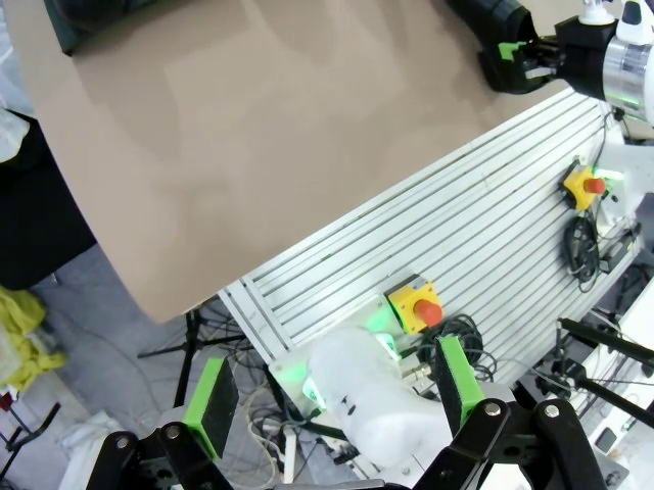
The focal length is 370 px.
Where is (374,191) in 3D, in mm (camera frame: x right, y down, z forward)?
(56, -78, 474)

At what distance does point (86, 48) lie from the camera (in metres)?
0.34

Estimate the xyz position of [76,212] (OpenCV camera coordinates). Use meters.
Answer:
(-0.646, -0.099, 0.777)

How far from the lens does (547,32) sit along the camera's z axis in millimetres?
505

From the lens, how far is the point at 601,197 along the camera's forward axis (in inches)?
28.94

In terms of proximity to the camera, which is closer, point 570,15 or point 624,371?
point 570,15

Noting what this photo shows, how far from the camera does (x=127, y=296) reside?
48.91 inches

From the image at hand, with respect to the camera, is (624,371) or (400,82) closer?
(400,82)

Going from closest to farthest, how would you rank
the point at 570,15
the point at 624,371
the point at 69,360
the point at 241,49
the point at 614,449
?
1. the point at 241,49
2. the point at 570,15
3. the point at 624,371
4. the point at 614,449
5. the point at 69,360

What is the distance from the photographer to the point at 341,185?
46.1 cm

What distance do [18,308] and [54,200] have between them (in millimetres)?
601

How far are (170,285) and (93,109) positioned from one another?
9.45 inches

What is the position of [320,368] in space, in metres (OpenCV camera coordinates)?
(-0.019, 0.192, 0.593)

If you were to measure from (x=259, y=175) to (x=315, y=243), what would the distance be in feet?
0.68

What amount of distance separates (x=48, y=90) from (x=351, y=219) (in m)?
0.51

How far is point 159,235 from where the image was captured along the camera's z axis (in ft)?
1.35

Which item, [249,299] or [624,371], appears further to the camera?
[624,371]

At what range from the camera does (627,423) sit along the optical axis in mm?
917

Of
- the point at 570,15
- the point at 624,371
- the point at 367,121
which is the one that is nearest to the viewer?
the point at 367,121

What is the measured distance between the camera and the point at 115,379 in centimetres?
128.6

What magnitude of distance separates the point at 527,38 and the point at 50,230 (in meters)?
1.09

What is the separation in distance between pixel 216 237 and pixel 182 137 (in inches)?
5.02

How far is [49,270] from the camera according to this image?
79.4 centimetres
